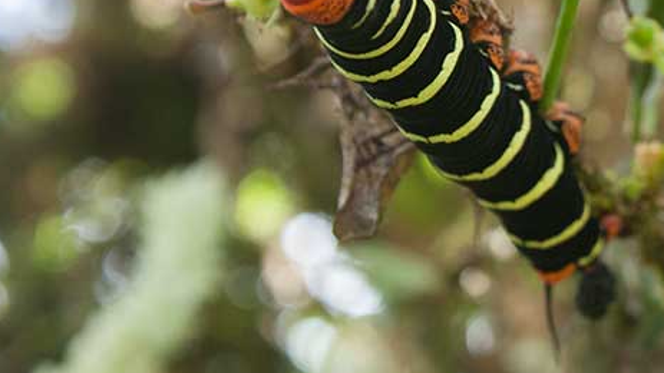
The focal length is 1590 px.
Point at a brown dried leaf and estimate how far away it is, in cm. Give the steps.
Location: (366, 162)
Edge pixels: (356, 85), (366, 237)
Apparent span = sqrt((366 - 356)^2 + (237 - 85)^2) = 152 px
Actual span ≈ 3.3 cm
Depth = focal length * actual span / apparent span = 1590 * 3.3 / 152 = 34.5 cm
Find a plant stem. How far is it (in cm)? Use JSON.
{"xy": [568, 13], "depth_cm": 34.0}
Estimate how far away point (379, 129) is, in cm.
35.2
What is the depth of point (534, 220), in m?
0.37
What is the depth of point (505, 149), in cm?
35.2
